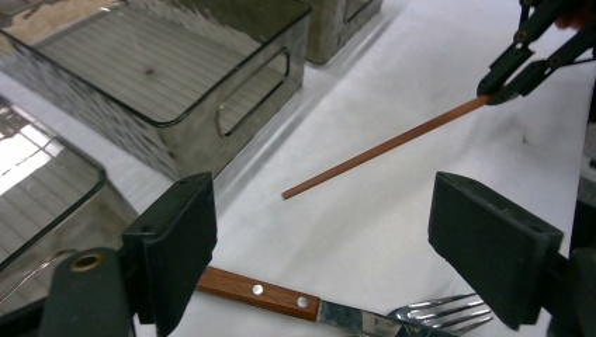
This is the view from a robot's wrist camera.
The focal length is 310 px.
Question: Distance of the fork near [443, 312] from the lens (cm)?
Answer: around 19 cm

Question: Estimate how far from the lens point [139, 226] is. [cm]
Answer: around 7 cm

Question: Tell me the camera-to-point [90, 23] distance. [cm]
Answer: around 33 cm

